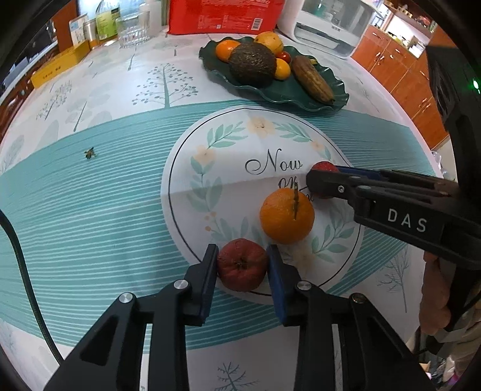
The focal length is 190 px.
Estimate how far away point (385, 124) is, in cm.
27.2
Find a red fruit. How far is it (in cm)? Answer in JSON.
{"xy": [243, 261], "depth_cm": 10.2}
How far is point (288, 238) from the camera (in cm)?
12.5
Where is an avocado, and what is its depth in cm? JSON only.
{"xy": [252, 63], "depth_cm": 16.8}
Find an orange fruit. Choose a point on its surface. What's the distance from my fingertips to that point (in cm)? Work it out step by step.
Where the fingertips would meet: pixel (239, 251), depth ≈ 13.1 cm
Orange fruit: pixel (279, 224), depth ≈ 12.2 cm
Forward = object depth − fingertip depth = 12.2 − 13.1 = -0.9 cm
Right of the fingertips ≈ 2.7 cm
Down from the fingertips ≈ -2.1 cm
Total distance = √(forward² + right² + down²) = √((-0.9)² + 2.7² + (-2.1)²) = 3.5 cm
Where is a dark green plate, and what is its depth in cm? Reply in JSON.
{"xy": [284, 91], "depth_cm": 21.7}
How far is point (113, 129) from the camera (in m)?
0.156
